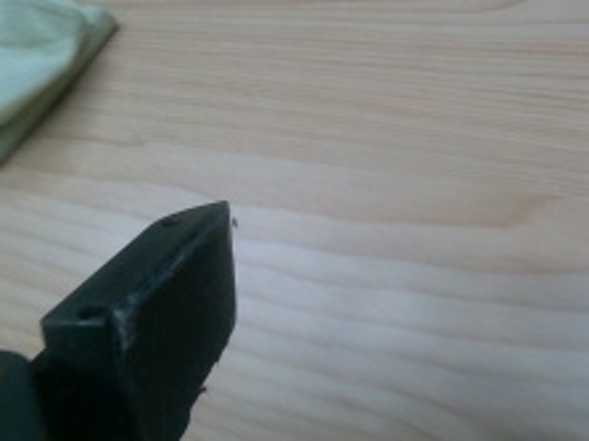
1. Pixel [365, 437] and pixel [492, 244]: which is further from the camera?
pixel [492, 244]
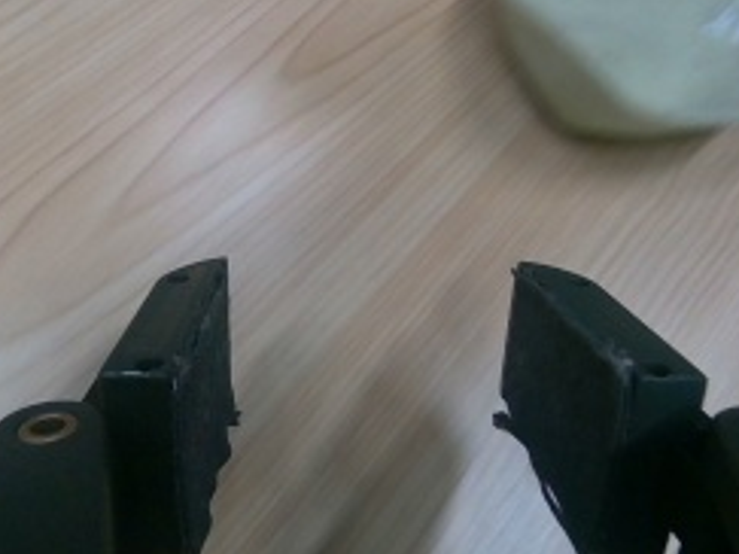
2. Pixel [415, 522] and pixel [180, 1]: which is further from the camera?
pixel [180, 1]
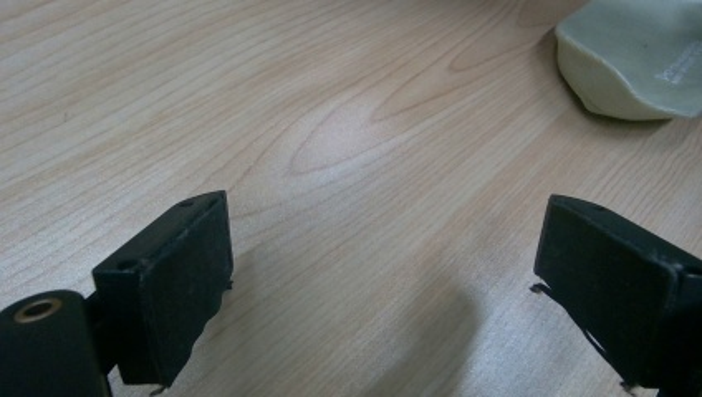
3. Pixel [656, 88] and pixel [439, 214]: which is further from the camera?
pixel [656, 88]
